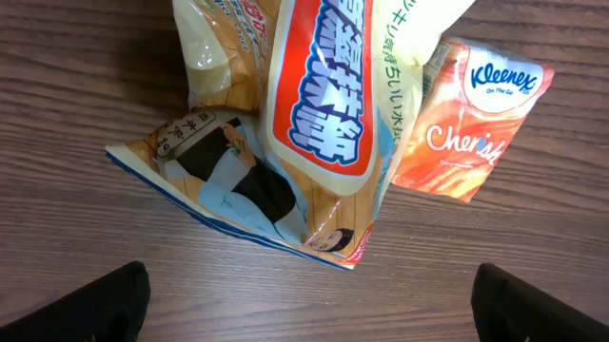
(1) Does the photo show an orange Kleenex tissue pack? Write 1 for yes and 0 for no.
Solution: 1
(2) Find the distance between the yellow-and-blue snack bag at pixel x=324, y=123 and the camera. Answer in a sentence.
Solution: The depth of the yellow-and-blue snack bag at pixel x=324, y=123 is 101 millimeters.
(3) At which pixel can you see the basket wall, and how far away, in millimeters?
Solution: I'd need a view that shows the basket wall, and this one doesn't.
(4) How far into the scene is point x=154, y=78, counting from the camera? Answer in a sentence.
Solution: Point x=154, y=78 is at a depth of 145 millimeters.
